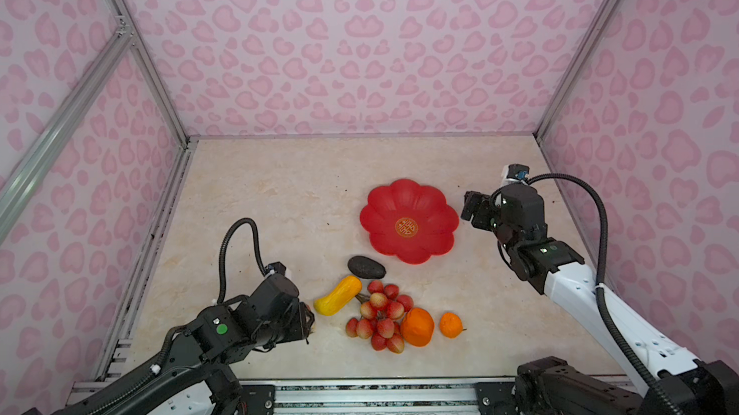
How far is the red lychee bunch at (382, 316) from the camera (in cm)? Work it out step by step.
Opposite edges: (371, 347), (392, 284)
Physical size ≈ 14.3 cm
Apparent size = √((392 - 371)² + (347 - 284)²) = 66 px
Focal length ≈ 370 px
Depth = focal length · physical size / apparent size = 370 · 14.3 / 66 = 80.2 cm
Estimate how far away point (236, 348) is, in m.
0.537
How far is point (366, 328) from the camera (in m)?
0.787
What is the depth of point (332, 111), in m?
1.199
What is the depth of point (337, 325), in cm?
85.0
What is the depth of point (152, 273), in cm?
95.1
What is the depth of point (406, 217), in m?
1.040
